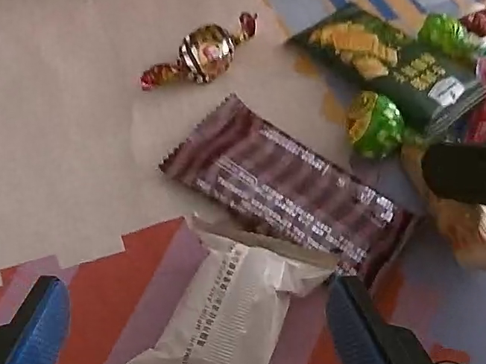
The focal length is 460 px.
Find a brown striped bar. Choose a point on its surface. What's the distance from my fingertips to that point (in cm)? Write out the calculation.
Where the fingertips would meet: at (196, 284), depth ~ 13.1 cm
Brown striped bar: at (278, 196), depth ~ 16.7 cm
Forward = object depth - fingertip depth = 16.7 - 13.1 = 3.6 cm
Right of the fingertips ~ 3.0 cm
Down from the fingertips ~ -2.3 cm
Straight-line distance = sqrt(forward**2 + right**2 + down**2) = sqrt(3.6**2 + 3.0**2 + (-2.3)**2) = 5.2 cm
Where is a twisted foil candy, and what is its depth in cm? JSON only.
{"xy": [203, 54], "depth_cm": 19.4}
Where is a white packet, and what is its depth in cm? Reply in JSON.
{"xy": [233, 330], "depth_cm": 12.7}
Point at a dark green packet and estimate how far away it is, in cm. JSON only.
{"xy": [390, 65], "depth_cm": 18.5}
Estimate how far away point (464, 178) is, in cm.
11.9
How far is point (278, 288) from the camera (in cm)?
13.2
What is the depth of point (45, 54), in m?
0.221
